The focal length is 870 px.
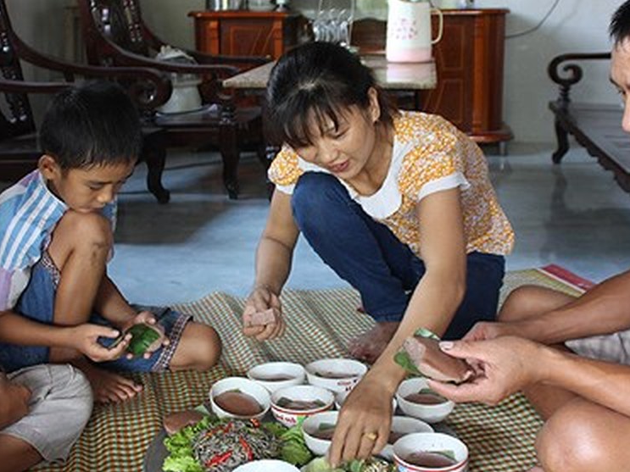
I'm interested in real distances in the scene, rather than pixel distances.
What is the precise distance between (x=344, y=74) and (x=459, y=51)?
3529mm

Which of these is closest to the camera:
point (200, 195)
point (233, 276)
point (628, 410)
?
point (628, 410)

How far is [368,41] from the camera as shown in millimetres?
5066

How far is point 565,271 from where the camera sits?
2.82m

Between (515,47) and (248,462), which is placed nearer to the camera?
(248,462)

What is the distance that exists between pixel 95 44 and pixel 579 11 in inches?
113

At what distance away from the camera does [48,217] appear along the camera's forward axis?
1.71m

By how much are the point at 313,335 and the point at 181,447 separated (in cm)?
79

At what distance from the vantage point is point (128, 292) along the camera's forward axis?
9.00 ft

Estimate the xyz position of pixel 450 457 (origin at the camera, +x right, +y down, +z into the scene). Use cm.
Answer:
(23, 37, 146)

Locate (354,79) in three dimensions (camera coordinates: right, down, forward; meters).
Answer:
(0.07, -0.28, 1.58)

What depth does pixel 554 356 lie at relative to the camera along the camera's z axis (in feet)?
4.08

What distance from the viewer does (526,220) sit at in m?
3.56

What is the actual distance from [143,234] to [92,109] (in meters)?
1.83

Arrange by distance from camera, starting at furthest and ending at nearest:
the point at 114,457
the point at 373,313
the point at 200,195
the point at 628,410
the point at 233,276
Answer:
the point at 200,195
the point at 233,276
the point at 373,313
the point at 114,457
the point at 628,410

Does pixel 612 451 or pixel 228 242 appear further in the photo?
pixel 228 242

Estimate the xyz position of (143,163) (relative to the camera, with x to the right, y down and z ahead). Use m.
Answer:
(-0.97, -0.41, 4.93)

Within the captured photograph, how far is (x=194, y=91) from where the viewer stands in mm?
4378

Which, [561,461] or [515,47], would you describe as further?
[515,47]

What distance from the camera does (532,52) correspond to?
5333 millimetres

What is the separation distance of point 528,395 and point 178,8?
4196 millimetres

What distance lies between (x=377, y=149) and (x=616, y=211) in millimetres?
2283

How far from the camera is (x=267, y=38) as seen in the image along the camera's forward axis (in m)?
4.83
